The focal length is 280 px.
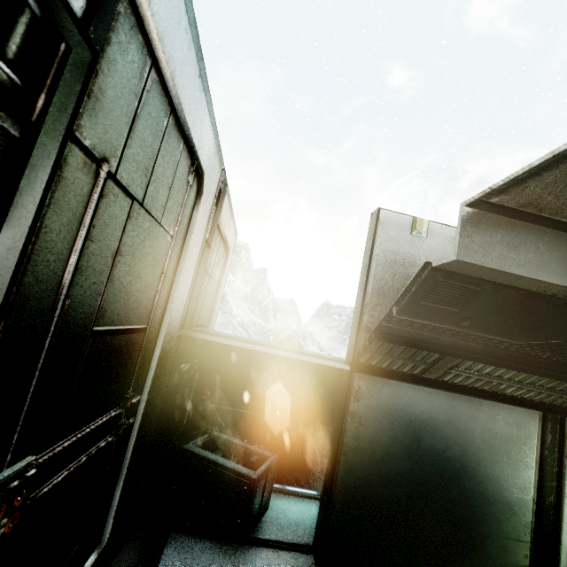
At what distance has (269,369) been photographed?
3.27 metres

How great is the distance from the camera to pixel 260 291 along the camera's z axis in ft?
157

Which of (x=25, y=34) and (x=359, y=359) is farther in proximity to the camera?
(x=359, y=359)

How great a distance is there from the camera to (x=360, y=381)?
2.16 metres

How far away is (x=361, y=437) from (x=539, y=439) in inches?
57.6

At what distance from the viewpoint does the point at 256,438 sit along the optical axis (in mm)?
3721

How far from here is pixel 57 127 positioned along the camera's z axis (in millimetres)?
639

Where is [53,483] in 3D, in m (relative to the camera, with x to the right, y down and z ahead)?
(-0.78, 0.68, 0.96)

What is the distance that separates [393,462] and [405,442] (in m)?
0.17

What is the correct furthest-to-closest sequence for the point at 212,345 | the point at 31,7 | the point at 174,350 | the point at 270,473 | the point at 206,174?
1. the point at 212,345
2. the point at 270,473
3. the point at 174,350
4. the point at 206,174
5. the point at 31,7

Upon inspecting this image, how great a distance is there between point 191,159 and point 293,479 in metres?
3.24

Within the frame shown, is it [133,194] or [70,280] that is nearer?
[70,280]

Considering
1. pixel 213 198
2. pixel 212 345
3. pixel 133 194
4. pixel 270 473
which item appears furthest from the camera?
pixel 212 345

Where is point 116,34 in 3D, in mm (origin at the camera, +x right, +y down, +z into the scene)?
(-453, -677, 770)

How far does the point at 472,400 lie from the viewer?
2.23 metres

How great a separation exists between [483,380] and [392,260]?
1.08 m

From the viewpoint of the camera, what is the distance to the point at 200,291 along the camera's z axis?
258 cm

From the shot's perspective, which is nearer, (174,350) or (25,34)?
(25,34)

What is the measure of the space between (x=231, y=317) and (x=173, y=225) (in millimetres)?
26959

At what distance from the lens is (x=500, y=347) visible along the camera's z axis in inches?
72.4

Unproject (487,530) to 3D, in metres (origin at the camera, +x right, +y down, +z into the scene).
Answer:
(1.52, 1.84, 2.11)

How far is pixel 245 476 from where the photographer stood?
2.09m

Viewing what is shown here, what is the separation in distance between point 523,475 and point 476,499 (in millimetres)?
432
